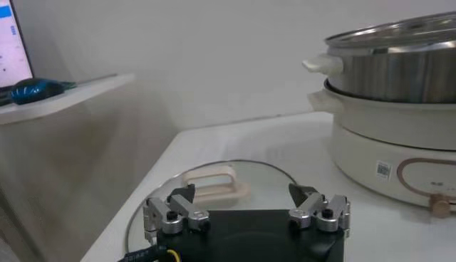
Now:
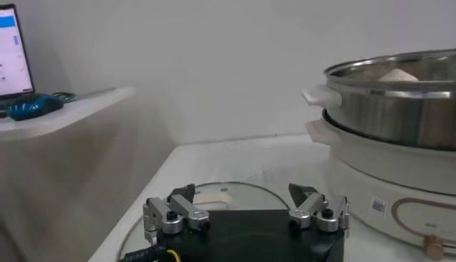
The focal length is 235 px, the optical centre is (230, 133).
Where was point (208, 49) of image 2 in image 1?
[206, 31]
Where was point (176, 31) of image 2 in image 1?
[173, 14]
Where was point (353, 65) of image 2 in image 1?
[354, 35]
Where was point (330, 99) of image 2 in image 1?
[331, 64]
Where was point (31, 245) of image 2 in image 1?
[43, 237]
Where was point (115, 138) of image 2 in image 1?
[117, 126]
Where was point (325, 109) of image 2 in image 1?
[327, 80]
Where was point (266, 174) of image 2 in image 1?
[270, 152]
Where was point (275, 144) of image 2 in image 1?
[278, 124]
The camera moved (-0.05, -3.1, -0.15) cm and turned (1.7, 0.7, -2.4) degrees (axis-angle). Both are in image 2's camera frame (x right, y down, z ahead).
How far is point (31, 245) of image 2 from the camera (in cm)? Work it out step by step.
Match in image 1: (43, 237)
Lens distortion: small
Without the rotation = (43, 237) rotated by (-1.7, -0.7, 2.4) degrees = (31, 238)
Disparity in y = 238 - 245 = -7 px, too small to triangulate
Estimated depth ≈ 100.2 cm
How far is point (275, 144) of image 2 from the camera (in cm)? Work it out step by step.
Match in image 1: (278, 124)
Lens distortion: small
Without the rotation = (278, 124) rotated by (-1.7, -0.7, 2.4) degrees = (275, 133)
Disparity in y = 133 - 144 = -11 px
Pixels from centre = 133 - 133 = 0 px
Depth = (focal length × move down - pixels from centre × move ahead) / disparity = (235 × (-3.1) - 0 × (-0.15)) / (-11) = (-728.5 - 0) / (-11) = -728.5 / (-11) = 66.2 cm
